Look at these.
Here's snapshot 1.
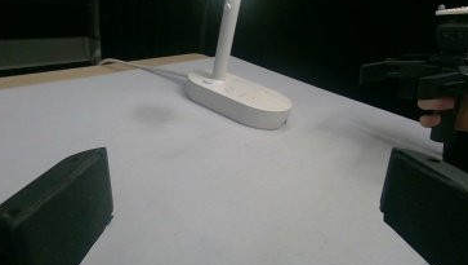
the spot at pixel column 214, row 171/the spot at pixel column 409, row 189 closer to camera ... The spot at pixel column 409, row 189.
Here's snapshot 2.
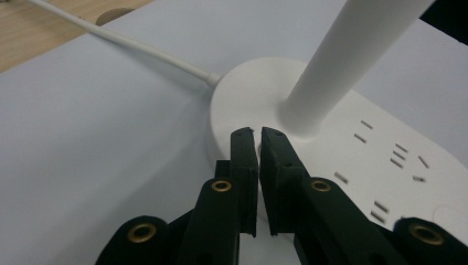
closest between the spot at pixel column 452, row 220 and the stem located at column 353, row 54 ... The stem located at column 353, row 54.
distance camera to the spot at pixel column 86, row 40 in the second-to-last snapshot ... 174.3 centimeters.
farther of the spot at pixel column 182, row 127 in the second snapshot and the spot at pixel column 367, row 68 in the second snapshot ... The spot at pixel column 182, row 127 in the second snapshot.
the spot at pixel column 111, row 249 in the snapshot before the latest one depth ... 18.9 centimeters.
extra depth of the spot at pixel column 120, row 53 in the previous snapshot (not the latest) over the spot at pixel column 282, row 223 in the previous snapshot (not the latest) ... 174.2 centimeters.
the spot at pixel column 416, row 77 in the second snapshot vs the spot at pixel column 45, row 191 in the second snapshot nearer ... The spot at pixel column 45, row 191 in the second snapshot.
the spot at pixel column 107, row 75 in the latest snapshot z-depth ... 16.7 centimeters.
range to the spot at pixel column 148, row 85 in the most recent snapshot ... 16.9 centimeters.
